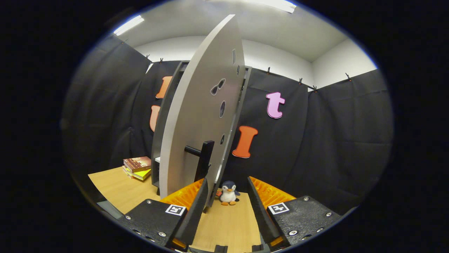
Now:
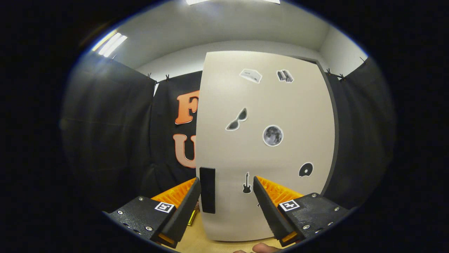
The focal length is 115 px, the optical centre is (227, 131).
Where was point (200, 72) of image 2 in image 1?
[188, 61]
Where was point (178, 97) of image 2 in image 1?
[163, 78]
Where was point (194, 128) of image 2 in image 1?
[169, 103]
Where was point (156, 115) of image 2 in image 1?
[144, 88]
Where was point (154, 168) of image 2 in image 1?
[130, 131]
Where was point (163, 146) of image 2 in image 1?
[142, 114]
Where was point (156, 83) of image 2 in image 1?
[151, 63]
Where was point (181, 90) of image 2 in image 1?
[167, 72]
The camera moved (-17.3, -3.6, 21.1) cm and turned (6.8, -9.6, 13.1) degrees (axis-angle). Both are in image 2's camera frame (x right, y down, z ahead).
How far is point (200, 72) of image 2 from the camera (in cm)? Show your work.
In image 1: (188, 61)
Lens distortion: too large to triangulate
Depth by eye ≈ 77.4 cm
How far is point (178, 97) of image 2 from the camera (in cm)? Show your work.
In image 1: (163, 78)
Lens distortion: too large to triangulate
Depth by eye ≈ 78.4 cm
